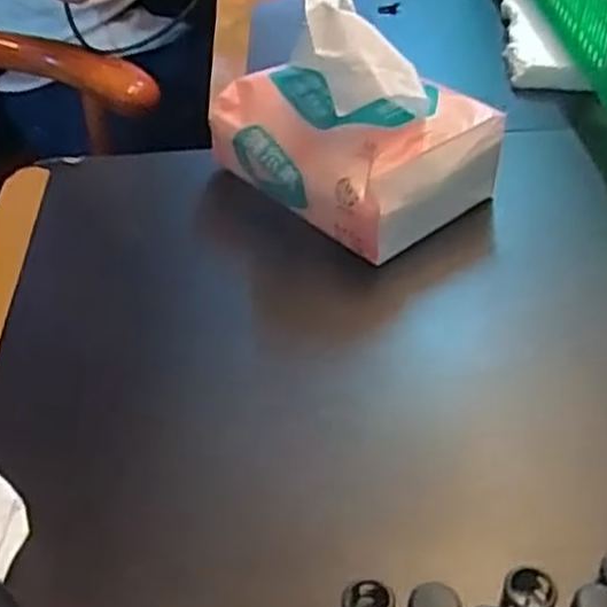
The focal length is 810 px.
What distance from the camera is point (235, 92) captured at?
45.3cm

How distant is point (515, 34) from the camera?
0.578 metres

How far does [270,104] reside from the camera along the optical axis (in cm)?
43.5

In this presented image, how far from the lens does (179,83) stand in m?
1.016

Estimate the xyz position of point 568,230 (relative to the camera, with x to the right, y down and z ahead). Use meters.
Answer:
(0.140, -0.038, 0.427)

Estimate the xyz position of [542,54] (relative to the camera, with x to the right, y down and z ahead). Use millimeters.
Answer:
(160, -167, 547)

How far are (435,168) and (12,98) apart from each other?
71.5 cm

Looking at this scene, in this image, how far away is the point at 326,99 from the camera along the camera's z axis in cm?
42.4

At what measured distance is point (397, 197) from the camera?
39.6 cm

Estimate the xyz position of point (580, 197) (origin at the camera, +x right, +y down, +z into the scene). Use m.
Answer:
(0.154, -0.059, 0.453)

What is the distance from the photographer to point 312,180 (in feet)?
1.339

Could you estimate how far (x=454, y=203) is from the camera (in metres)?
0.423

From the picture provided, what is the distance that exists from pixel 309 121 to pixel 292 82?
0.027 metres

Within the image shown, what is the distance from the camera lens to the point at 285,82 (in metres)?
0.443
